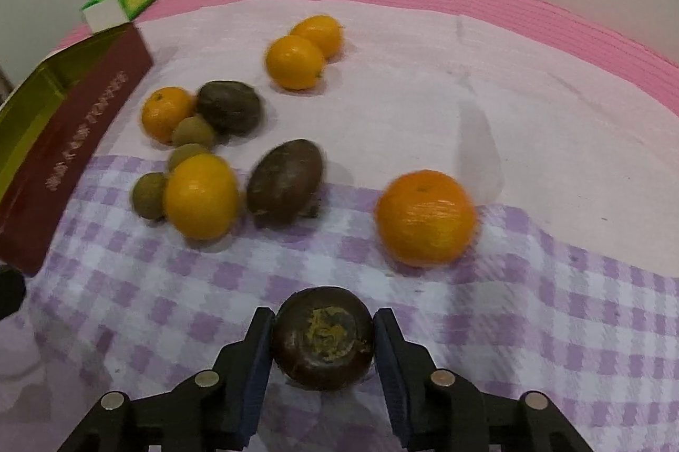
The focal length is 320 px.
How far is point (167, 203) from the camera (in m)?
0.13
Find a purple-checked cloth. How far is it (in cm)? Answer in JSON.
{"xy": [559, 310], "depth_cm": 11.8}
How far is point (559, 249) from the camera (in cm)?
13.2
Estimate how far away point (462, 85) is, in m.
0.19
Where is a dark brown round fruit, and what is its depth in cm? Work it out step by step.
Position in the image: (282, 189)
Edge pixels: (285, 143), (285, 226)
Size in the image = 226 − 143 = 83 px
Physical size ≈ 3.6 cm
Distance = focal length × physical size / size in the image = 320 × 3.6 / 83 = 13.9 cm
